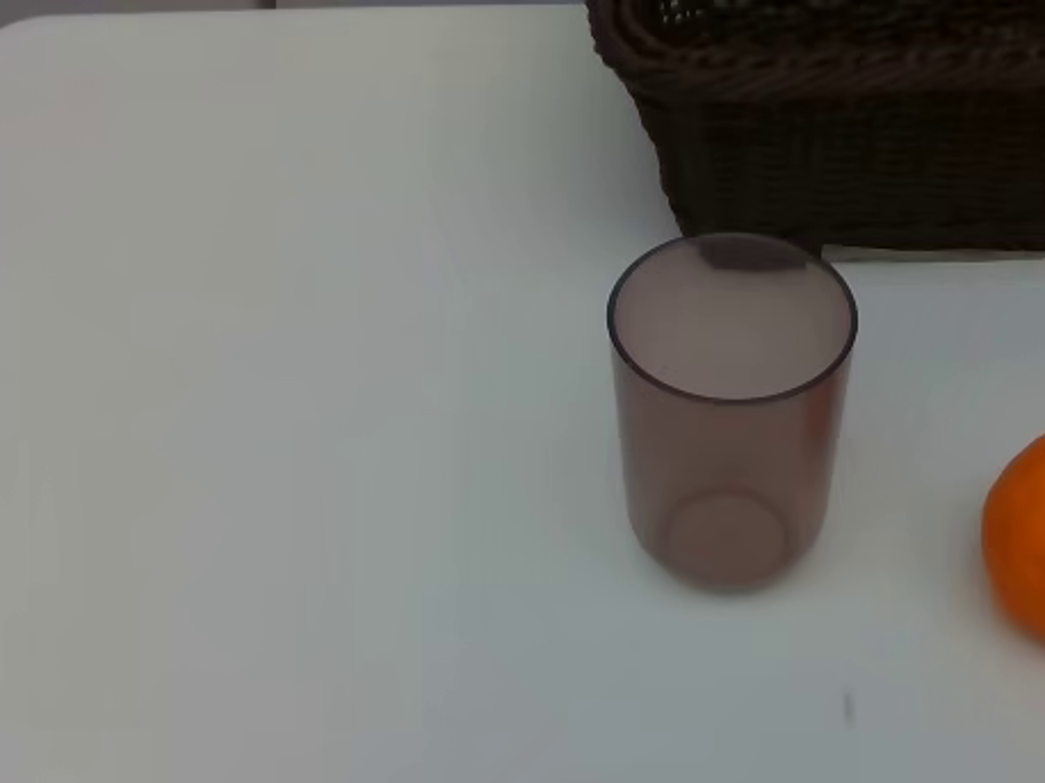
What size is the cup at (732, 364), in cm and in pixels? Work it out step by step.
Real size ≈ 11.2 cm
Edge pixels: (732, 233), (732, 594)
Size in the image = 594 − 233 = 361 px
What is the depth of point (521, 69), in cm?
60.1
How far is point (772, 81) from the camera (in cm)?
45.4
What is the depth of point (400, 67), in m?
0.599
